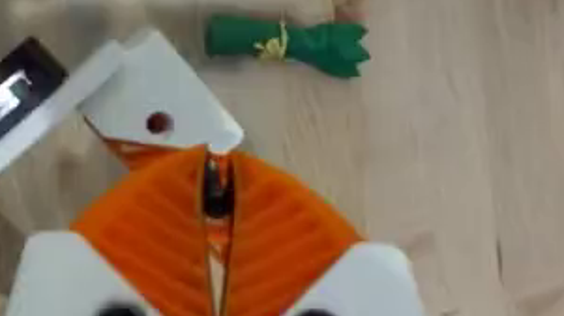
**Tell me the distance from the camera to the green vegetable @ x=287, y=43. In inches, please.**
16.1 in.

**Which of point x=0, y=158 and point x=203, y=135 is the camera farther from?**
Point x=203, y=135.

**Distance between the green vegetable @ x=287, y=43 and point x=334, y=195 please
In inches, please.**
4.3 in.

**What is the depth value of point x=521, y=60 (inches)?**
18.6 in.

**Along the viewing direction, how far away is point x=334, y=195 (inches)?**
18.0 in.

**More than 45 in between the camera and point x=383, y=156?**
No.

